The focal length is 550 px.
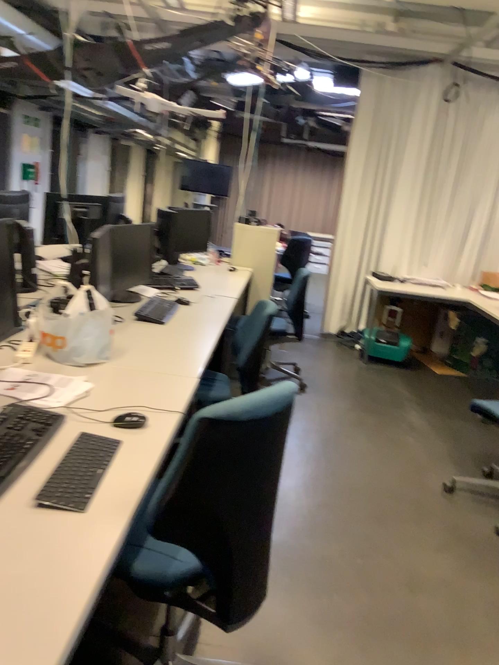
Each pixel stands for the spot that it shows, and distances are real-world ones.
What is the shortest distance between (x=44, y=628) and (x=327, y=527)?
1819mm

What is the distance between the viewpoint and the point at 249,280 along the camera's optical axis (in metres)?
4.56

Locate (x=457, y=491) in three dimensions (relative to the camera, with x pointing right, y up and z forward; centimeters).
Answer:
(111, -86, 296)

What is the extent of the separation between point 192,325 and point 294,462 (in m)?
0.97

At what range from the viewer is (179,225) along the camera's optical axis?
14.8 feet

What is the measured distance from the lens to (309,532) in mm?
2434

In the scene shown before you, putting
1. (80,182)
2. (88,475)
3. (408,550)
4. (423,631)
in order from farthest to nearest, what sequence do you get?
1. (80,182)
2. (408,550)
3. (423,631)
4. (88,475)

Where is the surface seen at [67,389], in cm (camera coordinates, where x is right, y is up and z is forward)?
(-60, -19, 180)

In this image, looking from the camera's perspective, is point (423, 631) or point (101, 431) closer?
point (101, 431)

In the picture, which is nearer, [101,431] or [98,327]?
[101,431]

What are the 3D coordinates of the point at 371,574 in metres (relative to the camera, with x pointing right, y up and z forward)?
(0.49, -0.98, 2.22)

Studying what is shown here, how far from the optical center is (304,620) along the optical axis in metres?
1.94

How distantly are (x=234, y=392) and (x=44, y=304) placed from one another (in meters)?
1.22

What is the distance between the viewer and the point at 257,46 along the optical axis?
2826mm

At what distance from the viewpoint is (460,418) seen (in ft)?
13.4

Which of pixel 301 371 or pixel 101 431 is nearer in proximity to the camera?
pixel 101 431

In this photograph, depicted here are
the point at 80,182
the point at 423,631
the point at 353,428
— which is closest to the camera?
the point at 423,631

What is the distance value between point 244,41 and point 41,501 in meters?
2.53

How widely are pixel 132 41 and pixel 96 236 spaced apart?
1.63 metres

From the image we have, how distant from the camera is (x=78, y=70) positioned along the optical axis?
350 centimetres

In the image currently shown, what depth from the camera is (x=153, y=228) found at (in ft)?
12.1

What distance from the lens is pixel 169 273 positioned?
3.66 m

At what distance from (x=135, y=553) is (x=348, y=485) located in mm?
1734
